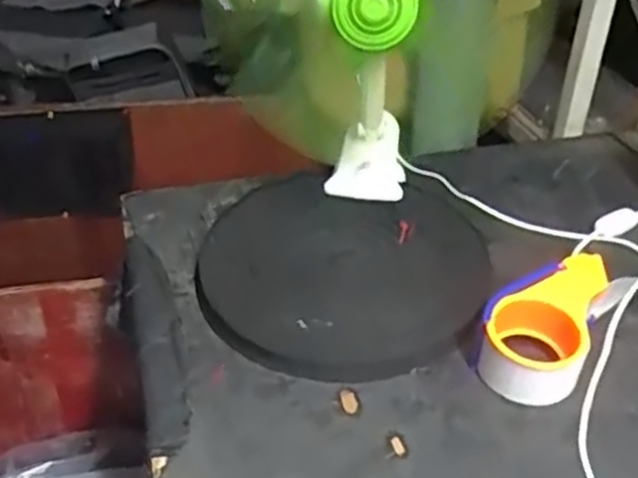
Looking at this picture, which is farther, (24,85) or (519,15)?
(24,85)

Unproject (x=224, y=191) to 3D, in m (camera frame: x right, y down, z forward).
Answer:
(-0.110, -0.055, 0.829)

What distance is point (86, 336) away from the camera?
100.1 cm

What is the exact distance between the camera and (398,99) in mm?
1285

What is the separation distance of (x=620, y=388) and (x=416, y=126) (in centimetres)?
78.4

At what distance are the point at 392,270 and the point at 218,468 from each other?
26.1cm

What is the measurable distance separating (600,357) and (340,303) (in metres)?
0.229

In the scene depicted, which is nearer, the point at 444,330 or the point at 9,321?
the point at 444,330

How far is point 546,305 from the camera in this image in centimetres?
61.1

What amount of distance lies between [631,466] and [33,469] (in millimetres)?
692

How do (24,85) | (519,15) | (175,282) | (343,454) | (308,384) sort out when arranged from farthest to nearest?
(24,85) → (519,15) → (175,282) → (308,384) → (343,454)

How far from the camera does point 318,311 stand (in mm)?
642

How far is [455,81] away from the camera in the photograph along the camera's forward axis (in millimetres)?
1257

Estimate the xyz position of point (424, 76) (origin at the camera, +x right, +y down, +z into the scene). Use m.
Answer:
(0.181, -0.280, 1.238)

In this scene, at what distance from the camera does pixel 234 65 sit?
1.550 metres

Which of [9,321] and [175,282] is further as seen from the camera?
[9,321]

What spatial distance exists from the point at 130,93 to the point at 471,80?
65.3 cm

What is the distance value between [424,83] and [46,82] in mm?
793

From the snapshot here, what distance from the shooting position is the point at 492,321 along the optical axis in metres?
0.605

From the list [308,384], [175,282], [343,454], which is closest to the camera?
[343,454]

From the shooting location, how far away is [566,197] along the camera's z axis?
81.3 centimetres

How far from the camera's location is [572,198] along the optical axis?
82.1cm

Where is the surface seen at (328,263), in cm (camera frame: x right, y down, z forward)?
(1.0, 2.4, 69.2)
